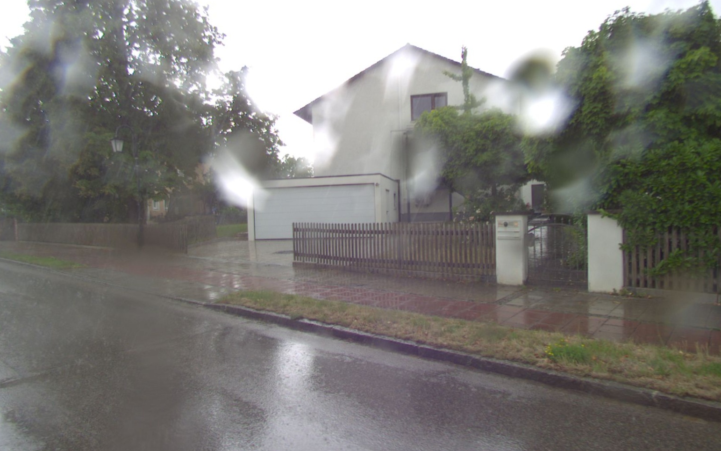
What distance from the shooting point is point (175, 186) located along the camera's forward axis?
2135 centimetres

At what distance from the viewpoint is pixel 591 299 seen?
766cm

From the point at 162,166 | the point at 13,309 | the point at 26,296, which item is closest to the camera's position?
the point at 13,309

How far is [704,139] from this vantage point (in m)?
7.08

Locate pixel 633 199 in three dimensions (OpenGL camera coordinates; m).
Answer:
(4.29, 0.40, -7.46)

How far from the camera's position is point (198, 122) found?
23.2m

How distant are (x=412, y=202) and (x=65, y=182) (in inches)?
690

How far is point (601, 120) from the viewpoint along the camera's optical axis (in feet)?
24.7

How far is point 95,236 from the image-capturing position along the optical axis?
2019cm

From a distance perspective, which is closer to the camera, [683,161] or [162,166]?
[683,161]

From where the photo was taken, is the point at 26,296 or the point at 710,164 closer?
the point at 710,164

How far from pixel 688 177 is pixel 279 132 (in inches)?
849

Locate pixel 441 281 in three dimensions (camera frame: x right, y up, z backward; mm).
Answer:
(1608, -1090, -9392)

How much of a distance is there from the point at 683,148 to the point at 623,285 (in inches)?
86.1

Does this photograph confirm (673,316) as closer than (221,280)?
Yes

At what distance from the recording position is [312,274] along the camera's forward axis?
37.1 ft

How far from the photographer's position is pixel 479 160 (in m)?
12.4

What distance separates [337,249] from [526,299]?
463 cm

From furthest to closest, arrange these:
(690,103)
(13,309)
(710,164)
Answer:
(13,309) > (690,103) > (710,164)

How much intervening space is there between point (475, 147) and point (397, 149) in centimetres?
1287

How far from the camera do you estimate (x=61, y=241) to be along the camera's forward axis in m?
22.9

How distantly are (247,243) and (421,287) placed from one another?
12.6m

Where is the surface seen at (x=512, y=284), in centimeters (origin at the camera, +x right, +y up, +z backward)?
(275, -103, -859)
